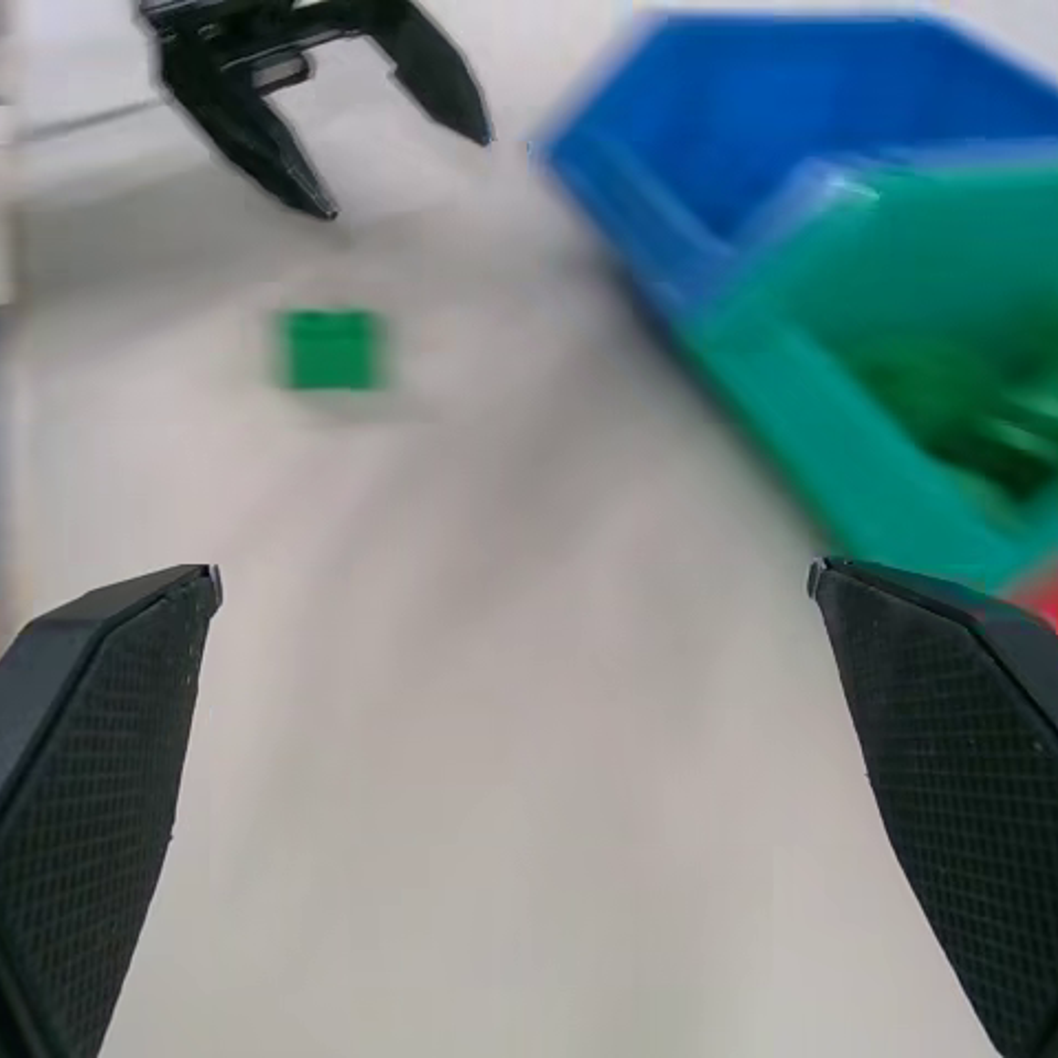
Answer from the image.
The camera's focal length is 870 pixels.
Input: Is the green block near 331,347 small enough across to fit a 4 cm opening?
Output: Yes.
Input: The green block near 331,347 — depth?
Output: 27.3 cm.
